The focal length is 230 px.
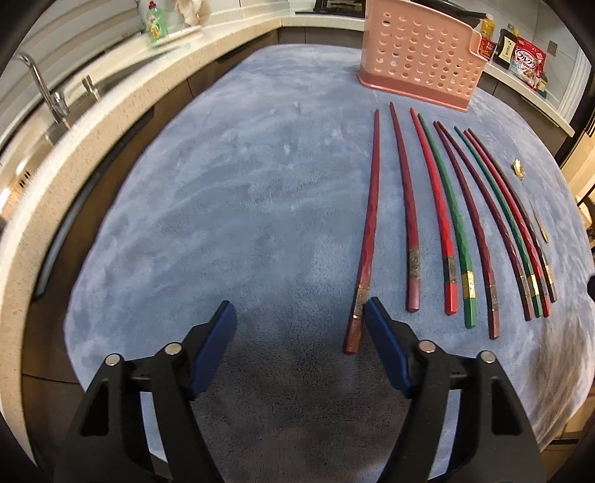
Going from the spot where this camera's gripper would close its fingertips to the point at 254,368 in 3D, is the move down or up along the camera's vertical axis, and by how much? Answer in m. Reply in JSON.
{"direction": "down", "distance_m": 0.035}

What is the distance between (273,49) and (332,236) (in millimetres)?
470

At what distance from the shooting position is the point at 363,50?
0.738ft

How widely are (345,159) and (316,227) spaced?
73 mm

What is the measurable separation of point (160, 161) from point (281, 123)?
128 mm

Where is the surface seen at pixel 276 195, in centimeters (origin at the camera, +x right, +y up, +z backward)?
(-1.6, 3.3, -16.3)

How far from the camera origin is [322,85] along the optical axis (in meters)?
0.252

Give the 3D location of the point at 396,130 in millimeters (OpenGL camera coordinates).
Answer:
(101, 113, -200)

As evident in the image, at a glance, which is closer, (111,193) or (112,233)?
(112,233)

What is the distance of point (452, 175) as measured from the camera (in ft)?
0.577

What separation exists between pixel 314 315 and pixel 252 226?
70 mm

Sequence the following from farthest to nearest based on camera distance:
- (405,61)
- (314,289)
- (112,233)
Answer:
1. (405,61)
2. (112,233)
3. (314,289)

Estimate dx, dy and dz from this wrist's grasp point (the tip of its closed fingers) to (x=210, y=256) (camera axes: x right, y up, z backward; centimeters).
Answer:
(-5.7, 2.5, -1.1)

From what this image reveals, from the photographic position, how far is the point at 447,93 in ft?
0.748

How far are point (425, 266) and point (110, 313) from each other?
228 millimetres

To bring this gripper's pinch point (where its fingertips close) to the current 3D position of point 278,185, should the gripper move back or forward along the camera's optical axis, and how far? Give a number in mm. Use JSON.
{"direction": "forward", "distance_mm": 37}

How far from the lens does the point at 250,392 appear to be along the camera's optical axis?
0.340 ft

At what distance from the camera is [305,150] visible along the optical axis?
0.186 m

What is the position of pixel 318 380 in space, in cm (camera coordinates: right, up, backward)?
(1.1, -7.6, -10.7)

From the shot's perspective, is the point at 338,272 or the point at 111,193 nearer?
the point at 338,272

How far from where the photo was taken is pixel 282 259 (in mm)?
140

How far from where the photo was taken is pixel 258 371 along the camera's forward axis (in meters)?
0.109

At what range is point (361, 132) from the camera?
0.652 feet

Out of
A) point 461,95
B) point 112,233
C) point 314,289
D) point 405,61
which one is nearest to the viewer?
point 314,289

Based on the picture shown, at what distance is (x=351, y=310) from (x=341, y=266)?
28mm

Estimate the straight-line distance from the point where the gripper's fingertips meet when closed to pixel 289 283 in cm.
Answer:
1.1
